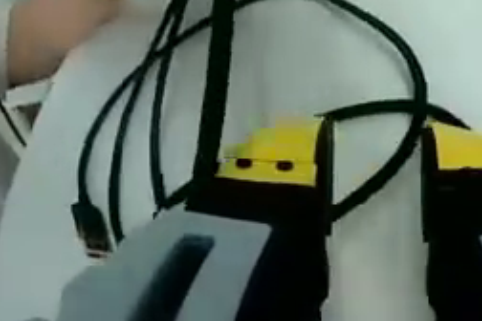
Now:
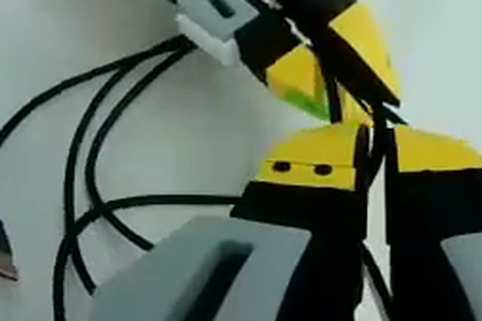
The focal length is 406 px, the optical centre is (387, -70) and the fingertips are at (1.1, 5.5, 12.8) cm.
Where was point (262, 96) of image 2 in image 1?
[316, 22]
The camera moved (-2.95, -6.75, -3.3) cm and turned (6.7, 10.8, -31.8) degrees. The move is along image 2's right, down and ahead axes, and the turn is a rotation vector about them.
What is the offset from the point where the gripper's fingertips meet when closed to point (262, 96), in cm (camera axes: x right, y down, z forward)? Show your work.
Same point in image 1: (316, 22)
Lens distortion: too large to triangulate
Depth by eye: about 22.0 cm
Right of the camera: about -7.5 cm
Down from the camera: about 9.9 cm
From the fingertips = (right, down, depth) - fingertips = (-7.5, 9.9, 22.0) - (1.1, 5.5, 12.8) = (-8.6, 4.4, 9.2) cm
Between the fingers? no
